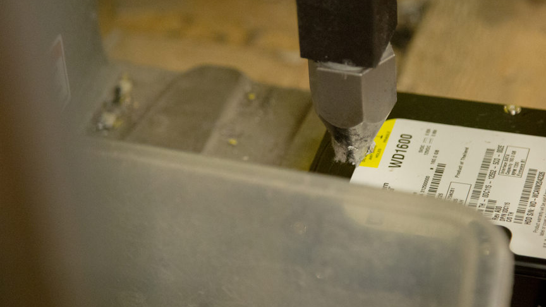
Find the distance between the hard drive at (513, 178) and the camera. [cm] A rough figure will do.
41cm.
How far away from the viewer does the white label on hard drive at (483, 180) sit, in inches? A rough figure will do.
16in.
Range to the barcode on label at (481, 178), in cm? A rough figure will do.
41cm.
